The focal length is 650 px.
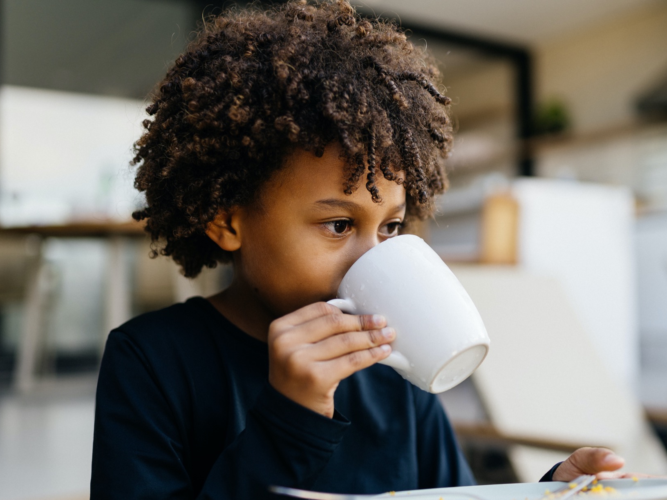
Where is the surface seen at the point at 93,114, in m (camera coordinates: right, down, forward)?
(-1.80, -1.02, 5.03)

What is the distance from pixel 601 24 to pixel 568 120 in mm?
980

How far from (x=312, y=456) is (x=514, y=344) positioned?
1312 millimetres

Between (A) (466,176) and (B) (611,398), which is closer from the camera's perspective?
(B) (611,398)

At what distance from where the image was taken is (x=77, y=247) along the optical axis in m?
4.94

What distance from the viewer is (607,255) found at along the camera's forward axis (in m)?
2.90

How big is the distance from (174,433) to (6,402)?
10.9ft

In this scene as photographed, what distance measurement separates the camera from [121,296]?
335 cm

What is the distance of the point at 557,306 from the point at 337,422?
1486 millimetres

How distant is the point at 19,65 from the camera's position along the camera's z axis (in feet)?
15.6

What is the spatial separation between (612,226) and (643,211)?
2224 millimetres

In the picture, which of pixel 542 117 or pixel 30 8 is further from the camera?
pixel 542 117

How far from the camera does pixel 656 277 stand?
4.78 m

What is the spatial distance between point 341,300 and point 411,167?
0.16 m

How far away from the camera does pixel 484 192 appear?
9.74ft

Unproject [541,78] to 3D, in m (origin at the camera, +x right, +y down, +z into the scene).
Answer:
(2.29, -1.89, 7.05)

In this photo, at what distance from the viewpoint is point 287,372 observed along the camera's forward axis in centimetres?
49

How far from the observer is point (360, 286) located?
564mm

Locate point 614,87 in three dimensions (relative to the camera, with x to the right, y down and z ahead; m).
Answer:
(2.77, -1.61, 6.25)

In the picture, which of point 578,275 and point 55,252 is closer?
point 578,275

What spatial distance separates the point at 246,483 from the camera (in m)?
0.50

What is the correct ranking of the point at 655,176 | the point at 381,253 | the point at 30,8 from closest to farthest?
the point at 381,253, the point at 30,8, the point at 655,176

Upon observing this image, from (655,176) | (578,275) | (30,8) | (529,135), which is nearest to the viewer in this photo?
(578,275)
